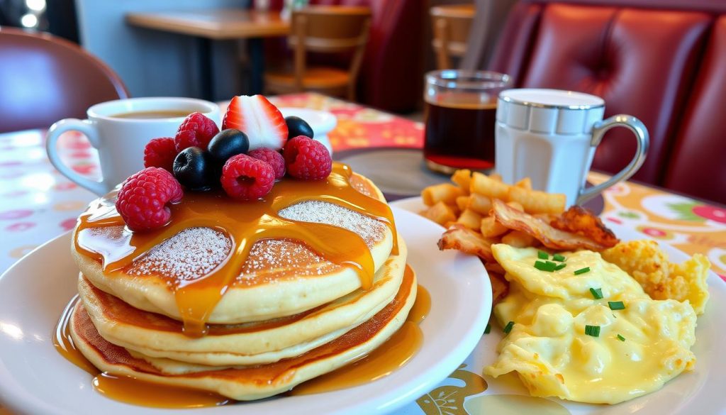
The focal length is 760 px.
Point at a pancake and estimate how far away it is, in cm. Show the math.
Pixel: (250, 375)
Edge pixels: (96, 366), (404, 320)
Apparent span = √((404 - 96)² + (366 - 320)²) = 311 px
True span ≈ 11.9 cm
Depth = focal length × true span / apparent span = 760 × 11.9 / 311 = 29.1 cm
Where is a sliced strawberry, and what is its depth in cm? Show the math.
Pixel: (257, 121)
Edge pixels: (230, 103), (286, 140)
Apparent span = √((286 - 230)² + (140 - 103)²) = 67 px
True span ≈ 3.2 cm
Depth = focal length × true span / apparent span = 760 × 3.2 / 67 = 36.3 cm
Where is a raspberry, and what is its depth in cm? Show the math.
Pixel: (148, 198)
Edge pixels: (126, 225), (171, 173)
Apparent span = √((171 - 126)² + (225 - 173)²) = 69 px
True span ≈ 2.8 cm
Depth = focal length × true span / apparent span = 760 × 2.8 / 69 = 30.8 cm
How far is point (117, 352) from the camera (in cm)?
29.6
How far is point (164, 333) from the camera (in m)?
0.283
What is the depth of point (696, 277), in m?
0.350
